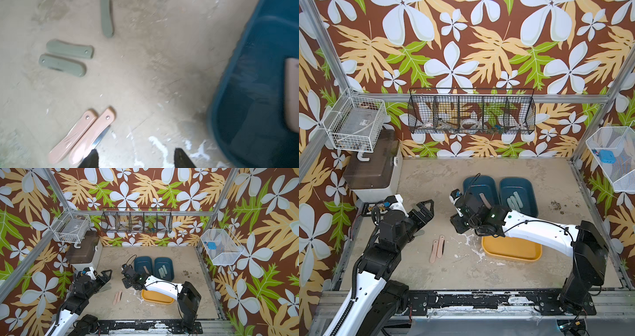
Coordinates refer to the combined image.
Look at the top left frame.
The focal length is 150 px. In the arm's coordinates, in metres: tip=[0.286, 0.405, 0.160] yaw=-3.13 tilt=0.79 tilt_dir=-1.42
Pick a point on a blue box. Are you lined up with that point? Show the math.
Blue box: at (255, 91)
Where the gripper would land if lowered vertically: (148, 138)
Error right in the picture ≈ 0.164 m
Error up in the picture ≈ 0.067 m
Picture right, in the arm's axes = (cos(yaw), sin(yaw)) = (cos(-3.13), sin(-3.13)) = (-1.000, -0.012)
Picture up, in the arm's axes = (-sin(yaw), cos(yaw)) = (0.012, -1.000)
Move = error right × picture right + error up × picture up = 0.164 × (-1.000, -0.012) + 0.067 × (0.012, -1.000) = (-0.163, -0.069) m
Target = tip + move = (0.286, 0.405) + (-0.163, -0.069) = (0.123, 0.336) m
Distance to move = √((-0.163)² + (-0.069)²) = 0.177 m
Lined up (within 0.02 m)? 0.177 ≥ 0.02, so no
